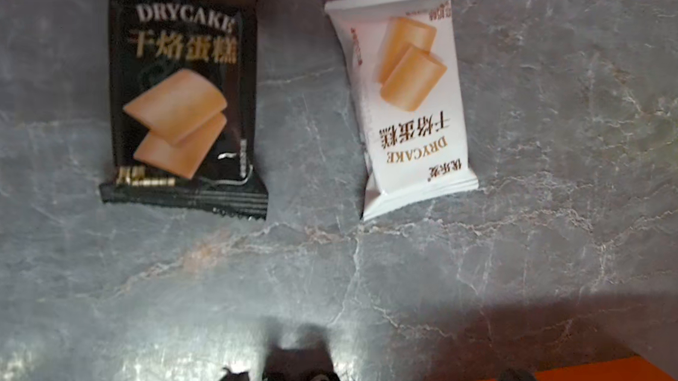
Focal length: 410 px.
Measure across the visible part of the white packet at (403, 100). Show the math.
Real size ≈ 4.3 cm
Edge pixels: (355, 109), (459, 90)
Size in the image = √((459 − 355)² + (109 − 90)²) = 106 px
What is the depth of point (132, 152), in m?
0.128
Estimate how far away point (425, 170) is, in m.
0.165
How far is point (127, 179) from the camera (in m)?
0.129
